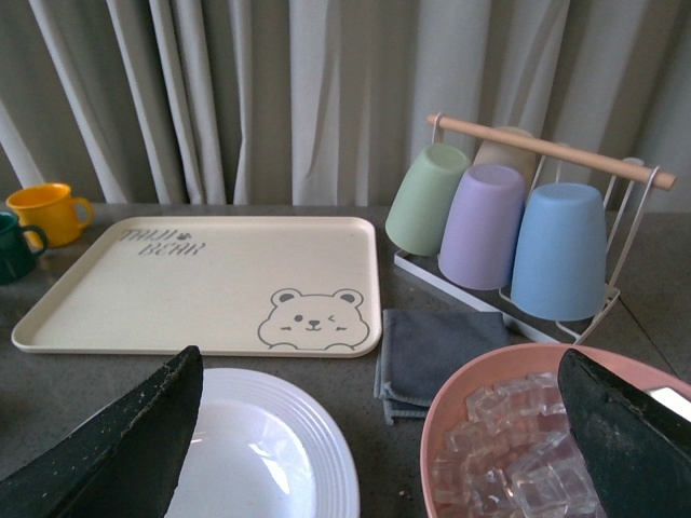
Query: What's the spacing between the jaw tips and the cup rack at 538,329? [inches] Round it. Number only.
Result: 15
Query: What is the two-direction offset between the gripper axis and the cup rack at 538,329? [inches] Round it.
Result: 7 to the right and 8 down
